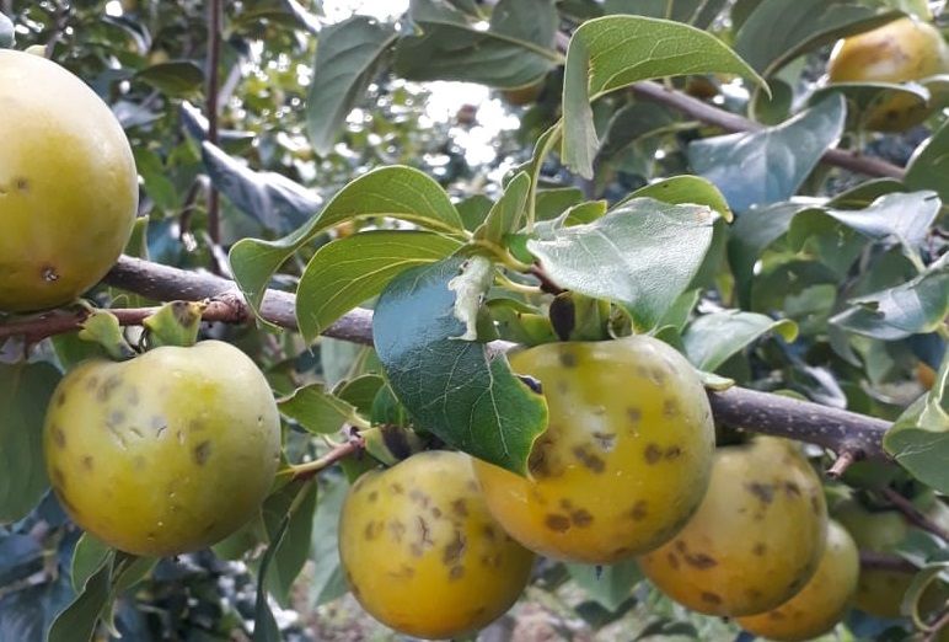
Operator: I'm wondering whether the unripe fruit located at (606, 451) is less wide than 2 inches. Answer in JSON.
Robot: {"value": false}
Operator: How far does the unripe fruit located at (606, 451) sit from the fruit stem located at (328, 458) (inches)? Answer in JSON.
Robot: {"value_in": 5.0}
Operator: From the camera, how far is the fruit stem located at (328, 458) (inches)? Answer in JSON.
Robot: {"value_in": 18.8}
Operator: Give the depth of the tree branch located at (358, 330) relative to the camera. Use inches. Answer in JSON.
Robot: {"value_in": 17.9}
